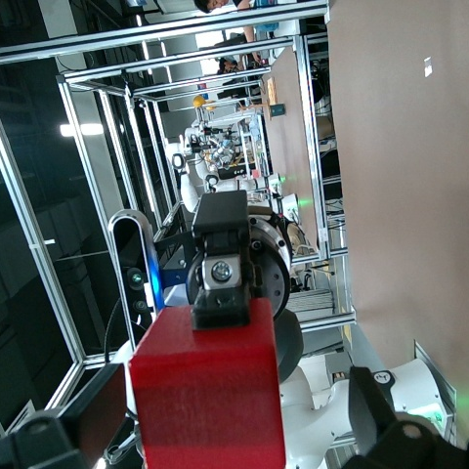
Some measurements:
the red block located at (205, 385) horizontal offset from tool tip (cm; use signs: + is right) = -1.1
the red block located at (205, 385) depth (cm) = 13.8
